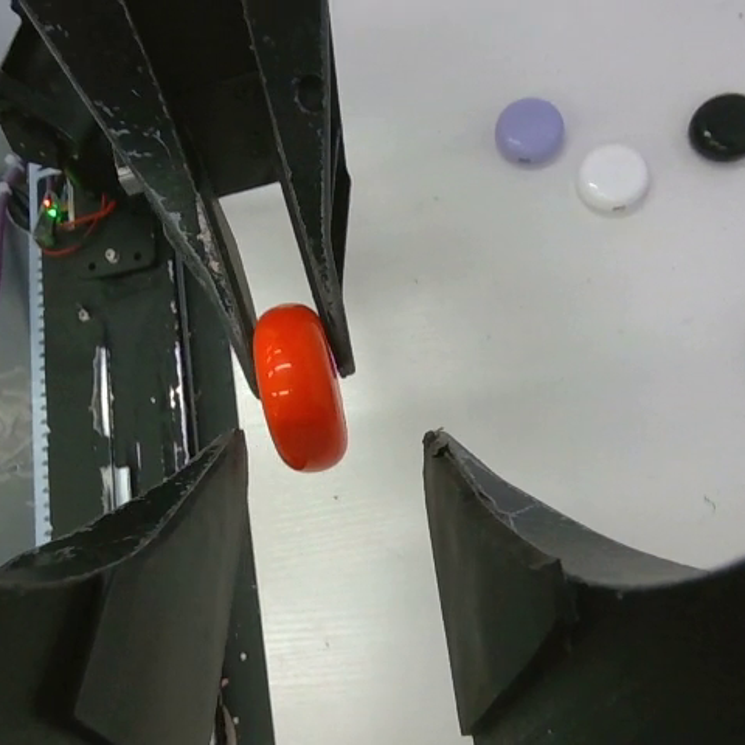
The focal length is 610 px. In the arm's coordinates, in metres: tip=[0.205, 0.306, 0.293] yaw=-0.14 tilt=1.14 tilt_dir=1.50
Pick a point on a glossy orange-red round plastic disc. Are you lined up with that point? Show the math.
Glossy orange-red round plastic disc: pixel (292, 357)
Going straight down, the gripper lands at: (348, 453)
Gap right in the picture: about -0.012 m
Gap up in the picture: about 0.023 m
Picture right, in the arm's axes = (cos(yaw), sin(yaw)) = (cos(-0.14), sin(-0.14)) = (0.990, -0.140)
Picture up, in the arm's axes = (-sin(yaw), cos(yaw)) = (0.140, 0.990)
Move = gap right * picture right + gap up * picture up = -0.012 * (0.990, -0.140) + 0.023 * (0.140, 0.990) = (-0.009, 0.024) m
New position = tip + move = (0.205, 0.306) + (-0.009, 0.024) = (0.196, 0.330) m
Length of the move = sqrt((-0.009)^2 + 0.024^2) = 0.026 m
Lined up (within 0.02 m)? 0.026 >= 0.02, so no
